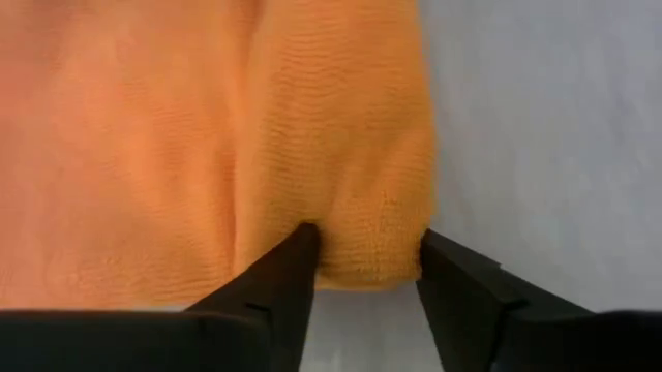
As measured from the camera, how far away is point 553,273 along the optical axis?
4.28 inches

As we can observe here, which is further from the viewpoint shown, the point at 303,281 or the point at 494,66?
the point at 494,66

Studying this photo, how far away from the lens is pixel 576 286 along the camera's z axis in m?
0.107

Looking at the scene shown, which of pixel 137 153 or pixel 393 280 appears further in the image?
pixel 137 153

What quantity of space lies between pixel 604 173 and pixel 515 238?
0.037 metres

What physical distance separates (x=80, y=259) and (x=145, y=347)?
0.120m

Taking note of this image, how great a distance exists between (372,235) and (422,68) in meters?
0.059

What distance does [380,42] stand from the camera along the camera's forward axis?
0.111 metres

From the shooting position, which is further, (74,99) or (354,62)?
(74,99)

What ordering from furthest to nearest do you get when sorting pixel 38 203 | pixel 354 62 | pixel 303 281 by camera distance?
pixel 38 203 → pixel 354 62 → pixel 303 281

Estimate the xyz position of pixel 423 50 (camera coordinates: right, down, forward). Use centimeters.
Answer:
(3.3, -5.2, 12.3)

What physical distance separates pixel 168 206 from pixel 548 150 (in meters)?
0.138

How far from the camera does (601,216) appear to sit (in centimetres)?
10.9

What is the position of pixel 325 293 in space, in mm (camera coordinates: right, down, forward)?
(-3, 36, 116)

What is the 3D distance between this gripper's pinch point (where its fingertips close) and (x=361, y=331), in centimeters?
2.9

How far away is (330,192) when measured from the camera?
0.356ft

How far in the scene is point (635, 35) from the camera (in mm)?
116

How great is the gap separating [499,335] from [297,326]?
0.141 feet

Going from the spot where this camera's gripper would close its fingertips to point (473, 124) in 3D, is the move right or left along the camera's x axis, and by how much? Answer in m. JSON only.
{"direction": "right", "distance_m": 0.039}

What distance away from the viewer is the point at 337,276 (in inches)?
4.13

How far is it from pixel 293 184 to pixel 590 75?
0.110m

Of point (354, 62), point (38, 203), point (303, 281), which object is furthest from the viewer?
point (38, 203)

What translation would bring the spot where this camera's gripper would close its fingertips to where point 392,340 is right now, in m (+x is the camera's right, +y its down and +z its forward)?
(0.009, 0.031, 0.002)

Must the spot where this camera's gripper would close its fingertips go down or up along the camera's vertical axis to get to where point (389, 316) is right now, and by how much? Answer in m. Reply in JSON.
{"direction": "down", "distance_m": 0.024}

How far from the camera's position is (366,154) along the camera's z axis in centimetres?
10.9

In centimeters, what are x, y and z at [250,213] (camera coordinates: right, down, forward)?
(-2.7, 0.8, 10.9)

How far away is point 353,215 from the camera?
104mm
